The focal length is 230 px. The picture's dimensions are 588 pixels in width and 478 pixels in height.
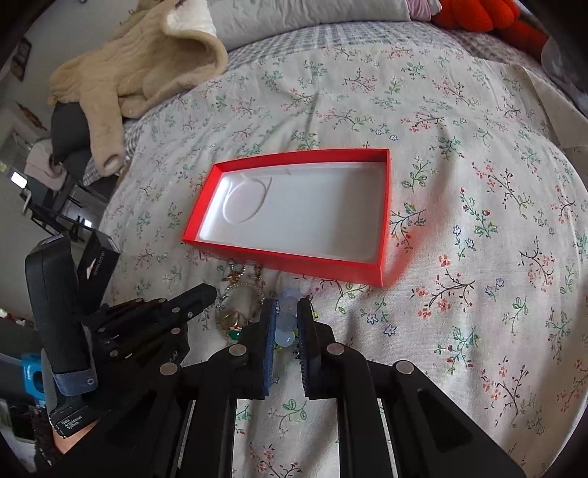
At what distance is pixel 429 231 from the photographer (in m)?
0.169

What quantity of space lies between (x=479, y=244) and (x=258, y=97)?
1.396 ft

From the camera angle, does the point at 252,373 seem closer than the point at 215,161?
Yes

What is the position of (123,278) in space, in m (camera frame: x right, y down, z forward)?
(-0.279, 0.050, 0.309)

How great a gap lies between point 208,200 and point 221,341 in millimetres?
148

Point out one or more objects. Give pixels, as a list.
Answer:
- beige knitted garment [139, 70]

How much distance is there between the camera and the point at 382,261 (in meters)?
0.128

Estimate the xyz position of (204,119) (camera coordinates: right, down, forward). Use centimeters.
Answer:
(-18.9, -29.6, 43.0)

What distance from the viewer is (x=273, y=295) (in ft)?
0.700

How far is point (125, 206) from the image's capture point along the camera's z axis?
40.1 cm

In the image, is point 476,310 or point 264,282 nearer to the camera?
point 476,310

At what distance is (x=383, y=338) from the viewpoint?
157 mm

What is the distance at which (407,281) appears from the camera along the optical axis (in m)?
0.163

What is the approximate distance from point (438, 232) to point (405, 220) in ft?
0.114

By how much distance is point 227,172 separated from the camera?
23.7 cm

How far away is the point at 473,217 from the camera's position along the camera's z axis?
0.511ft

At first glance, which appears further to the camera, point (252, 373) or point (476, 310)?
point (476, 310)

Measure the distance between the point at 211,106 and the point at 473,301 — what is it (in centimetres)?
55.9
